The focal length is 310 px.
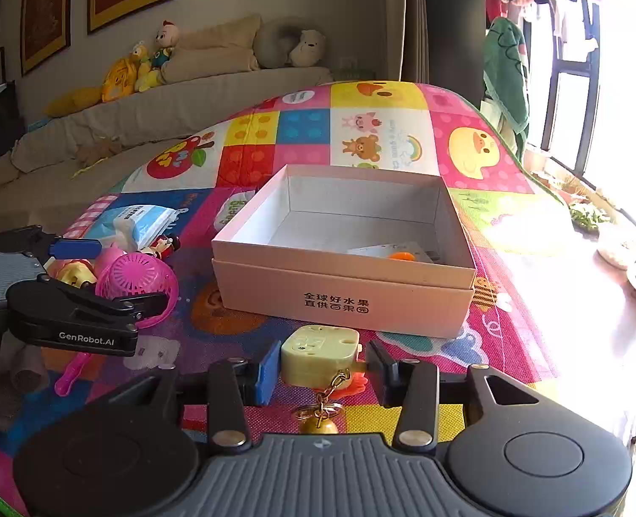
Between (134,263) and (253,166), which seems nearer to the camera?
(134,263)

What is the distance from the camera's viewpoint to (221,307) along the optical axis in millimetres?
268

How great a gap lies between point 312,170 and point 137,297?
26.1 cm

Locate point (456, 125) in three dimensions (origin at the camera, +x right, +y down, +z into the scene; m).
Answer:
(0.277, -0.270, 0.553)

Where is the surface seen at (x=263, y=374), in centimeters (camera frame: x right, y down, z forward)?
(-1.8, 3.8, 9.8)

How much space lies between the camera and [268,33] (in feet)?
3.621

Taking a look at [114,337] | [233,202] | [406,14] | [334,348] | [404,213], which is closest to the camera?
[334,348]

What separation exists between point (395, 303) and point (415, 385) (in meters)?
0.147

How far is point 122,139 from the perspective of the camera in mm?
1303

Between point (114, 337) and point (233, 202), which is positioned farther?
point (233, 202)

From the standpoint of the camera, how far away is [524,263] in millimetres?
318

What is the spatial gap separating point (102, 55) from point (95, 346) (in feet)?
6.725

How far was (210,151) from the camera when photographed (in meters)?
0.542

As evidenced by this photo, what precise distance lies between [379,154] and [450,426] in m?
0.477

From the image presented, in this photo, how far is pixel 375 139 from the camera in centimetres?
54.8

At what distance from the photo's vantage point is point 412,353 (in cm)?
22.2

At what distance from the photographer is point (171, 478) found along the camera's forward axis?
0.040 meters

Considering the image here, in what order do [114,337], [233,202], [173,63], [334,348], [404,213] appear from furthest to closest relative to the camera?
[173,63] > [233,202] > [404,213] > [114,337] > [334,348]

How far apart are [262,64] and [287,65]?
10.9 centimetres

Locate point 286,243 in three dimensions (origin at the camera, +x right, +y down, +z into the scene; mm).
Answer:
(-36, -16, 354)

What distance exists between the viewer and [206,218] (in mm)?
418

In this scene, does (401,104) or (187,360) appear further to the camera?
(401,104)

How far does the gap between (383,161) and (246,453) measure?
546 millimetres
